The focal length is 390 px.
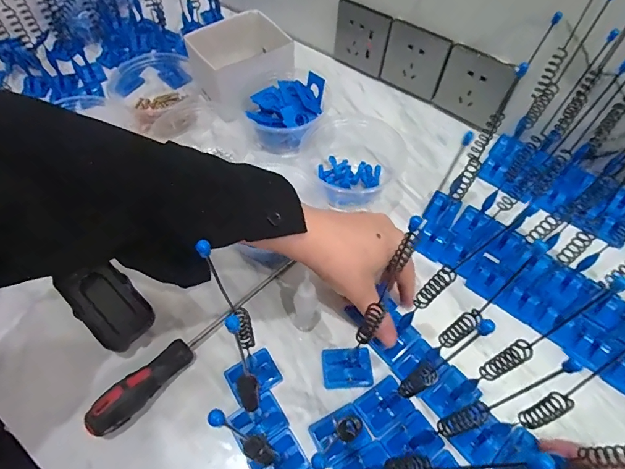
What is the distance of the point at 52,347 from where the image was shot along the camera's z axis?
370 mm

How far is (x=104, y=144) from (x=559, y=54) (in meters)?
0.445

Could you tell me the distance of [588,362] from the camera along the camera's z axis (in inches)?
14.78

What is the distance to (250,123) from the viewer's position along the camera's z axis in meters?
0.520

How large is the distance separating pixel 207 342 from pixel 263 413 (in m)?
0.087

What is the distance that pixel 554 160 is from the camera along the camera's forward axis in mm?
455

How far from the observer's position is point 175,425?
334 mm

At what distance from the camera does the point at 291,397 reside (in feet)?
1.166

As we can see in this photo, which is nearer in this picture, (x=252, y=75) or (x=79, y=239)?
(x=79, y=239)

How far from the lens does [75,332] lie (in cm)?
37.9

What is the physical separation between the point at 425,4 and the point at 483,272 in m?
0.325

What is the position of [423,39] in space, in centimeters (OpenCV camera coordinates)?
(14.2, -25.1, 50.6)

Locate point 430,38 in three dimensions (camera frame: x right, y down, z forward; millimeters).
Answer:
(149, -250, 503)

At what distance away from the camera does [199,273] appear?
1.113 ft

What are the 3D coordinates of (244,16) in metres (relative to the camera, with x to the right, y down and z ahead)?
(-0.093, -0.298, 0.531)

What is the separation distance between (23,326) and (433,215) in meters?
0.440

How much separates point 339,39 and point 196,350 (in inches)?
18.50

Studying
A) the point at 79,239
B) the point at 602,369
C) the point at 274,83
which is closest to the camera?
the point at 79,239

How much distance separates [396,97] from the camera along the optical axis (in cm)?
57.2

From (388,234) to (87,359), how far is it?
0.986 ft

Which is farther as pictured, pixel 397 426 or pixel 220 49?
pixel 220 49

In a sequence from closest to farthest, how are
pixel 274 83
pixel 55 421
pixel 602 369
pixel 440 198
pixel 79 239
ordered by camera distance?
pixel 79 239 < pixel 55 421 < pixel 602 369 < pixel 440 198 < pixel 274 83

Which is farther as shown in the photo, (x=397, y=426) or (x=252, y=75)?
(x=252, y=75)
